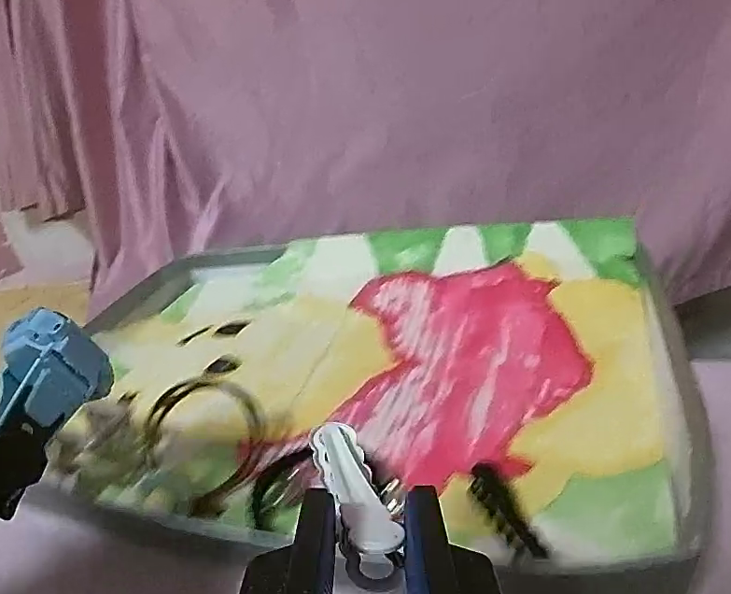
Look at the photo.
Operator: what is distance of the spot at [51, 412] to the camera
Answer in centimetres. Reply in plain English.
Robot: I'd say 17.3 centimetres.
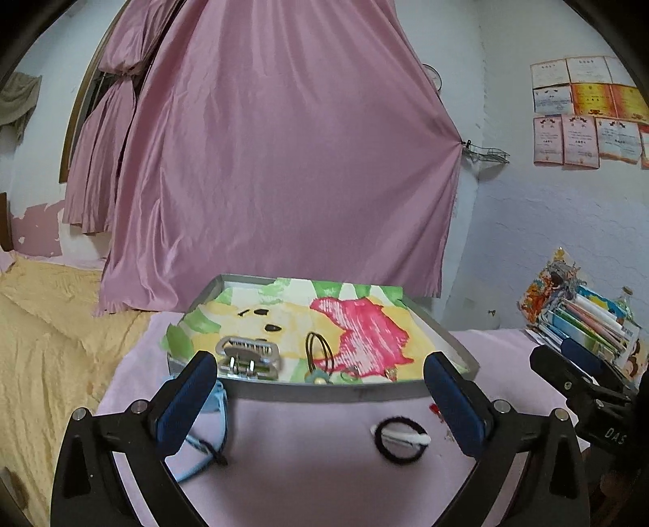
Operator: what is distance of the spot at [442, 190] to the camera
Answer in centimetres. Reply in plain English.
Robot: I'd say 108.5 centimetres.
